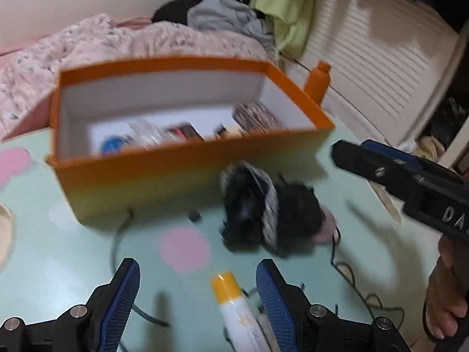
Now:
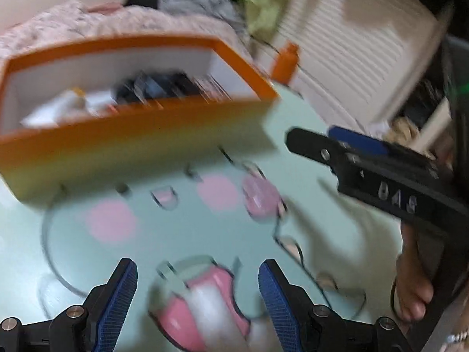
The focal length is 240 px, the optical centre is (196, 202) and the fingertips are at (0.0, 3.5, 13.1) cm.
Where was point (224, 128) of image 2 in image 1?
[282, 158]
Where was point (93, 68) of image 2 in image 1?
[141, 88]
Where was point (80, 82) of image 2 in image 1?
[128, 101]
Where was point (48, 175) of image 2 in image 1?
[115, 198]
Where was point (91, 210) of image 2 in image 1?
[163, 237]
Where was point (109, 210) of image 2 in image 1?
[182, 237]
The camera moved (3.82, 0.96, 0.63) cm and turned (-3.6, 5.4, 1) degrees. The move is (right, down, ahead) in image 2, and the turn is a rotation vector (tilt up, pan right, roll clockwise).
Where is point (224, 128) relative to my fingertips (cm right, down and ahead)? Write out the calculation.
Same point in image 1: (282, 158)
Lens distortion: too large to triangulate
Depth ≈ 20.6 cm
Right of the camera ≈ 2.4 cm
Down from the camera ≈ -6.6 cm
From the fingertips = (right, down, depth) - fingertips = (2.4, -6.6, 20.6) - (0.0, 3.5, 13.1) = (2.4, -10.1, 7.5) cm
Between the fingers? no
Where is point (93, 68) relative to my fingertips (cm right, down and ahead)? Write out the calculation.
Same point in image 1: (141, 88)
Lens distortion: too large to triangulate
Depth ≈ 21.2 cm
Right of the camera ≈ -11.1 cm
Down from the camera ≈ -14.4 cm
From the fingertips = (right, down, depth) - fingertips = (-11.1, -14.4, 21.2) - (0.0, 3.5, 13.1) = (-11.1, -17.9, 8.1) cm
Between the fingers? no
